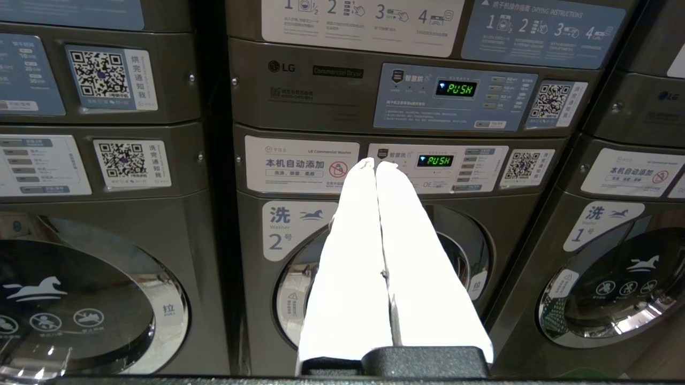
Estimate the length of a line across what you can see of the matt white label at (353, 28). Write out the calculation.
True size ≈ 28.5 cm
Edge pixels: (261, 28), (457, 28)
Size in the image = 457 − 261 = 196 px
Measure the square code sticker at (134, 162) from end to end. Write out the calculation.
True size ≈ 10.2 cm
Edge pixels: (100, 164), (167, 162)
Size in the image = √((167 − 100)² + (164 − 162)²) = 67 px
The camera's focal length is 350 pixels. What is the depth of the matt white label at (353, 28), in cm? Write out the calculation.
Distance = focal length × true size ÷ size in the image = 350 × 28.5 ÷ 196 = 50.9 cm
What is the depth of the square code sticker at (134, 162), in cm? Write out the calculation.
Distance = focal length × true size ÷ size in the image = 350 × 10.2 ÷ 67 = 53.3 cm
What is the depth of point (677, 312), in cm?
110.8
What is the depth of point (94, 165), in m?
0.554
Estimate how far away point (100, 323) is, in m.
0.753
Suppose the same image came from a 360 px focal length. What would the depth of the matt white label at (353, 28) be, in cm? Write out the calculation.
Distance = focal length × true size ÷ size in the image = 360 × 28.5 ÷ 196 = 52.3 cm
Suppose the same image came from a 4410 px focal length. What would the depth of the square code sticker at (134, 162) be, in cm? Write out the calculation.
Distance = focal length × true size ÷ size in the image = 4410 × 10.2 ÷ 67 = 671.4 cm
